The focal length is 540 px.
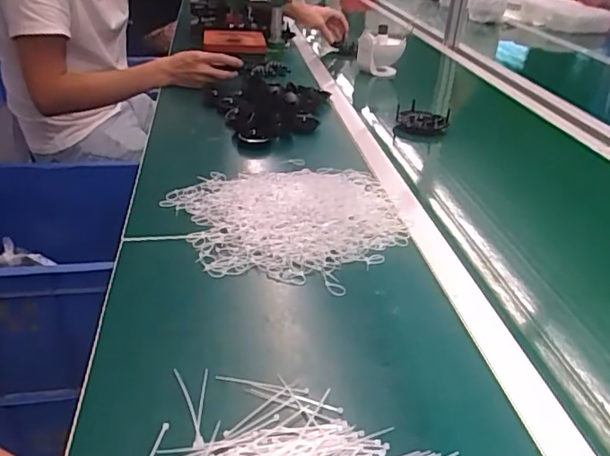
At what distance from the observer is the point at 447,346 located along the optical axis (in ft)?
1.637

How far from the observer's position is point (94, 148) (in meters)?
1.335

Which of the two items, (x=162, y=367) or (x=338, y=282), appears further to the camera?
(x=338, y=282)

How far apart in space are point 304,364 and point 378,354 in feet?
0.217

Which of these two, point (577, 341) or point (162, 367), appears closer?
point (162, 367)

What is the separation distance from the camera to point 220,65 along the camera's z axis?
113.9cm

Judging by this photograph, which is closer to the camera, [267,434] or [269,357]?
[267,434]

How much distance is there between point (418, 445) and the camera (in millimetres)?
405

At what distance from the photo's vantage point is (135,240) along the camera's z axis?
64.1 cm

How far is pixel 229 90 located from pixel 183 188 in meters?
0.466

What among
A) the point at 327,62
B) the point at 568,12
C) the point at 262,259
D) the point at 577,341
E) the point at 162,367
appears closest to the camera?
the point at 162,367

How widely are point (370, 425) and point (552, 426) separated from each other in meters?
0.189

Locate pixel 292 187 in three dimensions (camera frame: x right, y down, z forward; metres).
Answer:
(-0.016, -0.054, 0.720)

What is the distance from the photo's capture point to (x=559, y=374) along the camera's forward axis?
0.482 m

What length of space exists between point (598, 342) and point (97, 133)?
116.8cm

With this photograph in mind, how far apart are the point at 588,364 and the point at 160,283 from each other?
0.426m

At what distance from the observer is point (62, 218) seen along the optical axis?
1222 mm

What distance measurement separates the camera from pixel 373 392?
17.50 inches

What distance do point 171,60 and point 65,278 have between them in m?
0.505

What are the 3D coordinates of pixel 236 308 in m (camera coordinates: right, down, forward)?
(-0.068, 0.081, 0.542)

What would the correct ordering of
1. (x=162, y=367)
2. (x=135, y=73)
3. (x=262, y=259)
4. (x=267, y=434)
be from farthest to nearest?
(x=135, y=73), (x=262, y=259), (x=162, y=367), (x=267, y=434)

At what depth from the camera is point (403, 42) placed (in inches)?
55.06

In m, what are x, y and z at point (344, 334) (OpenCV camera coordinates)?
(0.036, 0.100, 0.504)
